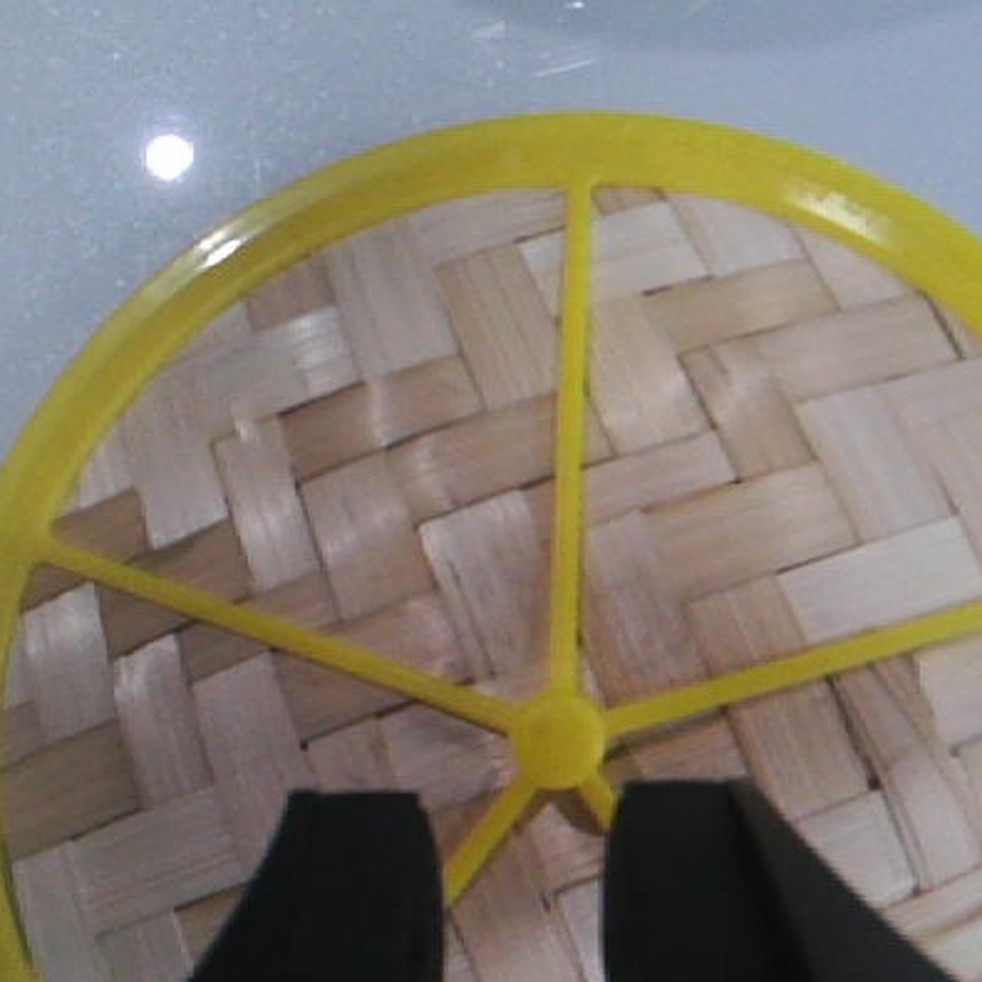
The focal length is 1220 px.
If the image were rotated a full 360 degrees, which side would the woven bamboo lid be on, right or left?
Right
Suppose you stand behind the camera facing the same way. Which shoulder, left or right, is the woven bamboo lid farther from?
Left
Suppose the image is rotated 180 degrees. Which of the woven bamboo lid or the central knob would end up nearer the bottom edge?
The woven bamboo lid
